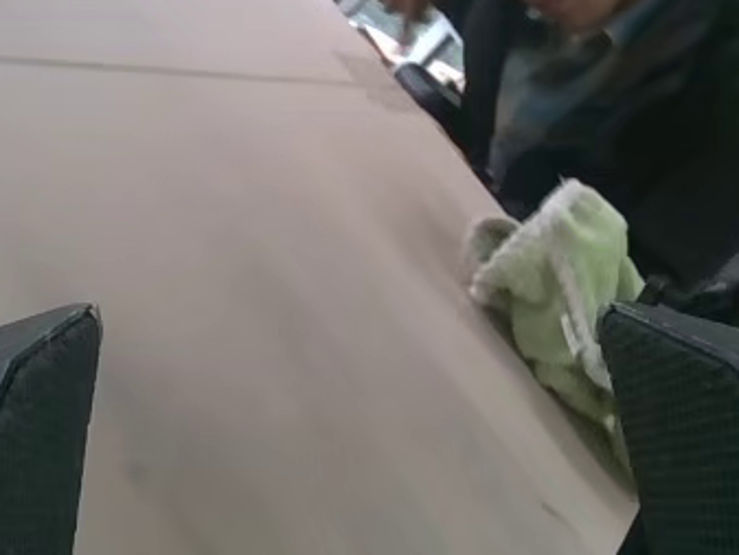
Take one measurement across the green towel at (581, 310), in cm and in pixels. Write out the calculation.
Actual size ≈ 8.5 cm
Edge pixels: (523, 357), (635, 268)
Size in the image = sqrt((635 - 523)^2 + (357 - 268)^2) = 143 px
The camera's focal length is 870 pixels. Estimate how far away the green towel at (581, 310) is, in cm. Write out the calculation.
Distance from the camera = focal length * actual size / size in the image = 870 * 8.5 / 143 = 51.7 cm
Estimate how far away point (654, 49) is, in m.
0.852
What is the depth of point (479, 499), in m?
0.360
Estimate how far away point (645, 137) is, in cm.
86.5
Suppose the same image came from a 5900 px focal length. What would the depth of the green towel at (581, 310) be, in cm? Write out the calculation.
Distance from the camera = focal length * actual size / size in the image = 5900 * 8.5 / 143 = 350.7 cm
